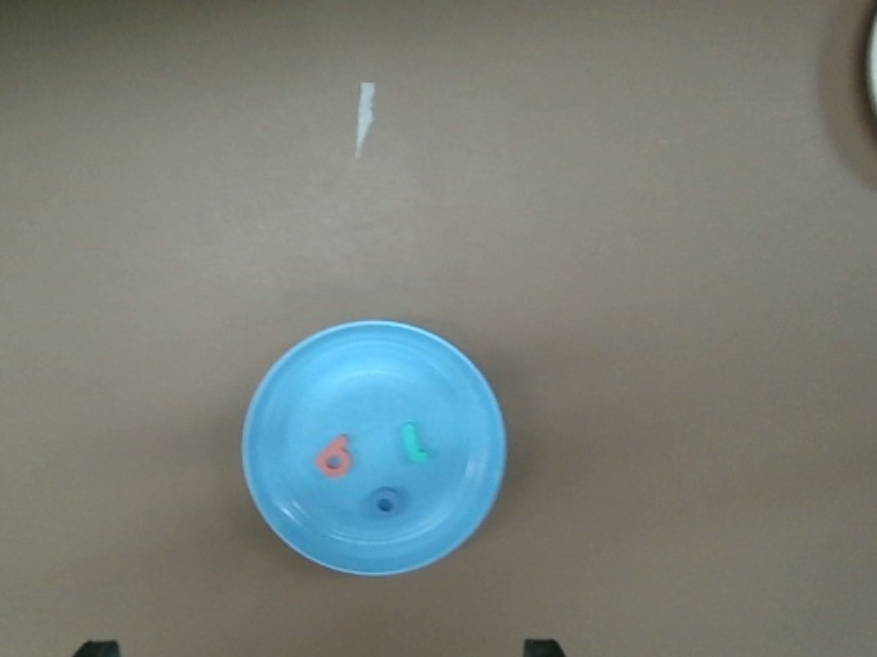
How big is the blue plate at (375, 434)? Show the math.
True span ≈ 19.8 cm
Edges: (243, 448), (505, 448)
Span in pixels = 505 - 243 = 262 px
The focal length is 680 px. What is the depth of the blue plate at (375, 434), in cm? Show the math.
Distance = focal length × true span / span in pixels = 680 × 19.8 / 262 = 51.4 cm
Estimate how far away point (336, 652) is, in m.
0.562
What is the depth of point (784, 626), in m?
0.572
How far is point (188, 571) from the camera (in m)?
0.549
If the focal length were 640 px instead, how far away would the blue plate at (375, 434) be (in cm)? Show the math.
Distance = focal length × true span / span in pixels = 640 × 19.8 / 262 = 48.4 cm
